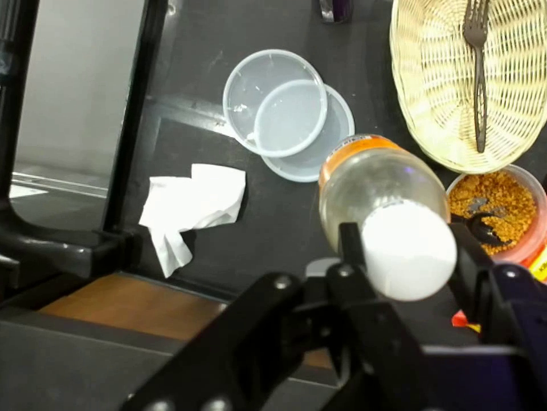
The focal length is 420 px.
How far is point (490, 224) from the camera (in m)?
0.485
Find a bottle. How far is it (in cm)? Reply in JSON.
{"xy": [380, 187], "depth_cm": 18.4}
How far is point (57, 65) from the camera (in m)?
1.334
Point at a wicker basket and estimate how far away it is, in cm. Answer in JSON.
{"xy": [433, 56], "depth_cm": 47.0}
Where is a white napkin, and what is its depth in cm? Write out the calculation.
Location: (195, 203)
Edge pixels: (151, 236), (228, 167)
Apparent size = sqrt((228 - 151)^2 + (236 - 167)^2) = 103 px
True size ≈ 12.9 cm
Depth = focal length * true size / apparent size = 420 * 12.9 / 103 = 52.6 cm
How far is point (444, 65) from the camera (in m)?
0.471
